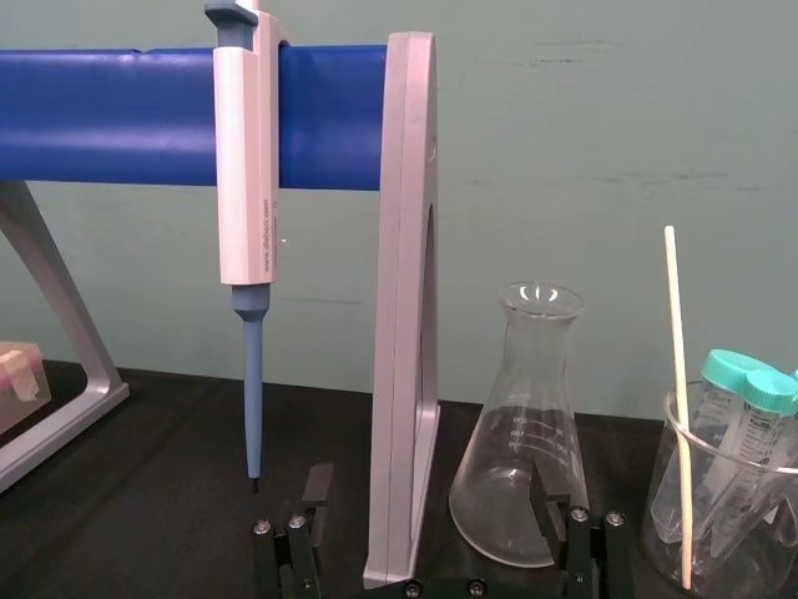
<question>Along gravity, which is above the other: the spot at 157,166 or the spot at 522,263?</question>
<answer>spot at 157,166</answer>
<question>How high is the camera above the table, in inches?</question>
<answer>9.7</answer>
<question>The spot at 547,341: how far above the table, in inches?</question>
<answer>5.2</answer>
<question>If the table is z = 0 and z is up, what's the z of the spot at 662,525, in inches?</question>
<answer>1.3</answer>
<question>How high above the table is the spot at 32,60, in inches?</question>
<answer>10.3</answer>
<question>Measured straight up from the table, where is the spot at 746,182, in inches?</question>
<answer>5.8</answer>
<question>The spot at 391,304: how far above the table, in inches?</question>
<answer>6.0</answer>
